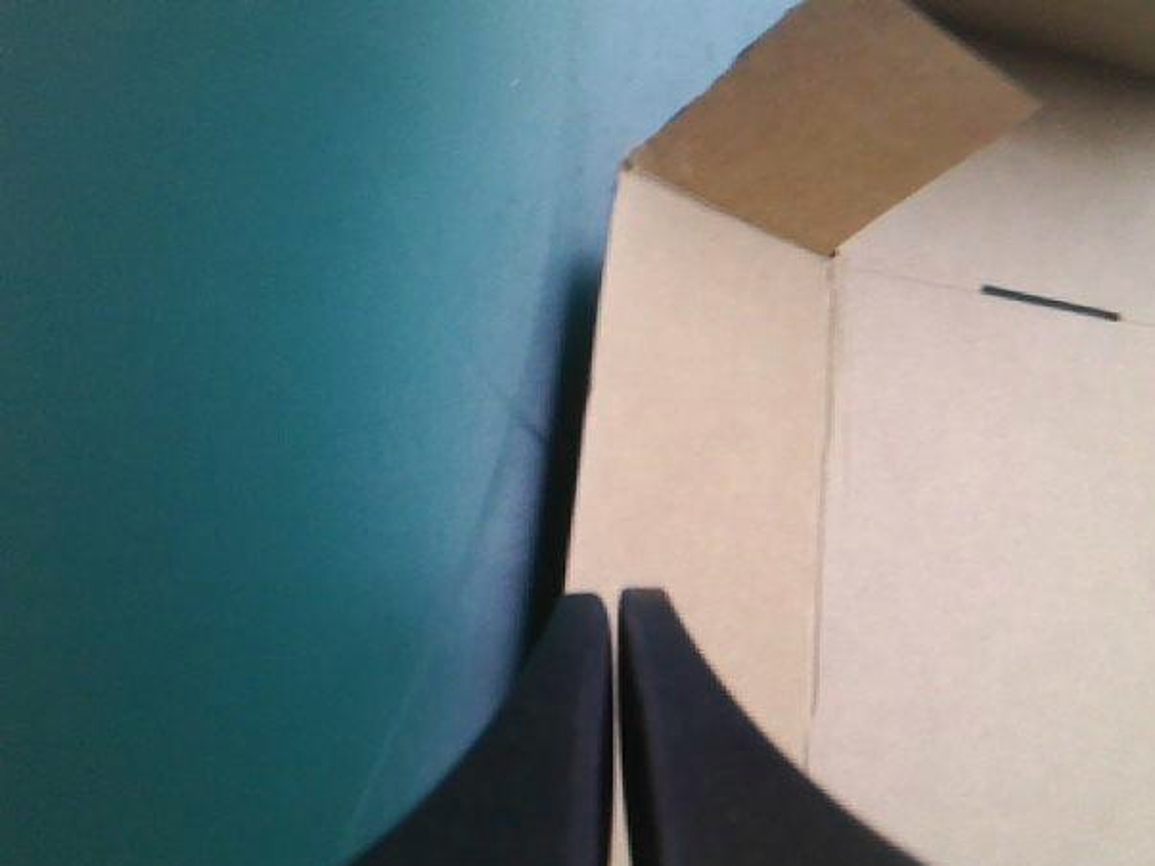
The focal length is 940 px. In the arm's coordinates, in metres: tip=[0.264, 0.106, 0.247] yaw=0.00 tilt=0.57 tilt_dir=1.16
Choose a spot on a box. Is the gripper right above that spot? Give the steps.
Box: pixel (905, 435)
Spot straight below the gripper: (470, 606)
Error right in the picture ≈ 0.150 m
Error up in the picture ≈ 0.053 m
Picture right, in the arm's axes = (cos(yaw), sin(yaw)) = (cos(0.00), sin(0.00)) = (1.000, 0.000)
Picture up, in the arm's axes = (-sin(yaw), cos(yaw)) = (0.000, 1.000)
Move = error right × picture right + error up × picture up = 0.150 × (1.000, 0.000) + 0.053 × (0.000, 1.000) = (0.150, 0.053) m
New position = tip + move = (0.264, 0.106) + (0.150, 0.053) = (0.414, 0.159) m
Distance to move = √(0.150² + 0.053²) = 0.159 m
Lined up (within 0.02 m)? 0.159 ≥ 0.02, so no
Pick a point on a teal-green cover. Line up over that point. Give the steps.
Teal-green cover: pixel (303, 228)
Spot straight below the gripper: (470, 606)
Error right in the picture ≈ -0.050 m
Error up in the picture ≈ 0.117 m
Picture right, in the arm's axes = (cos(yaw), sin(yaw)) = (cos(0.00), sin(0.00)) = (1.000, 0.000)
Picture up, in the arm's axes = (-sin(yaw), cos(yaw)) = (0.000, 1.000)
Move = error right × picture right + error up × picture up = -0.050 × (1.000, 0.000) + 0.117 × (0.000, 1.000) = (-0.050, 0.117) m
New position = tip + move = (0.264, 0.106) + (-0.050, 0.117) = (0.214, 0.223) m
Distance to move = √((-0.050)² + 0.117²) = 0.127 m
Lined up already (within 0.02 m)? 0.127 ≥ 0.02, so no
